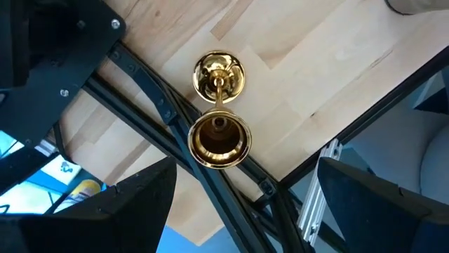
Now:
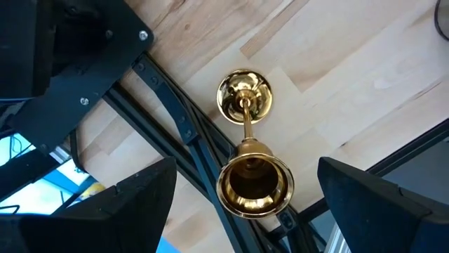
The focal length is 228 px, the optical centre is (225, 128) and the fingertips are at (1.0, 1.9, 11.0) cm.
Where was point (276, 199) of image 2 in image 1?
[239, 150]
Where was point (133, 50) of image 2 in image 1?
[107, 39]
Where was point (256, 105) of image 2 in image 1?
[229, 83]
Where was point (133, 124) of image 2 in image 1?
[115, 111]
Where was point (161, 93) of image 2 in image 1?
[139, 79]
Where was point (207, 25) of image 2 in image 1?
[176, 11]
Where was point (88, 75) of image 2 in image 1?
[65, 67]
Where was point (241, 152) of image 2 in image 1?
[208, 112]
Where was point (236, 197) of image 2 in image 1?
[205, 152]
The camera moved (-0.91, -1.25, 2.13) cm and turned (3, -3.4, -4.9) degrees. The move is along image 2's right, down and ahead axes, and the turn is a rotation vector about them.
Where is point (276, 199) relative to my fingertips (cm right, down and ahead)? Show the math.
Match in image 1: (239, 150)
Lens distortion: small
With the camera's turn undone = (239, 150) rotated by (-3, 3.4, 4.9) degrees = (250, 164)
Parallax in y = 164 − 199 = -35 px
Pixels from centre = 164 − 128 = 36 px
Depth = (focal length × move down − pixels from centre × move ahead) / parallax = (228 × (-1.25) − 36 × 2.13) / (-35) = (-285 − 76.68) / (-35) = -361.68 / (-35) = 10.3 cm
Right of the camera = (x − centre x) × depth / focal length = (276 − 225) × 10.3 / 228 = 2.3 cm
Down from the camera = (y − centre y) × depth / focal length = (199 − 128) × 10.3 / 228 = 3.2 cm
From the fingertips = (right, down, depth) − fingertips = (2.3, 3.2, 10.3) − (1.0, 1.9, 11.0) = (1.3, 1.3, -0.7) cm
If I closed now, would that point be between the fingertips? maybe
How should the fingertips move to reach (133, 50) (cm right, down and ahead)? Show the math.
Match in image 1: (107, 39)
Lens distortion: small
With the camera's turn undone = (107, 39) rotated by (-3, 3.4, 4.9) degrees = (133, 46)
Parallax in y = 46 − 50 = -4 px, too small to triangulate
Depth ≈ 24.2 cm
Right of the camera = (x − centre x) × depth / focal length = (133 − 225) × 24.2 / 228 = -9.8 cm
Down from the camera = (y − centre y) × depth / focal length = (50 − 128) × 24.2 / 228 = -8.3 cm
From the fingertips = (right, down, depth) − fingertips = (-9.8, -8.3, 24.2) − (1.0, 1.9, 11.0) = (-10.8, -10.2, 13.2) cm
If I closed now, would that point be between the fingertips? no
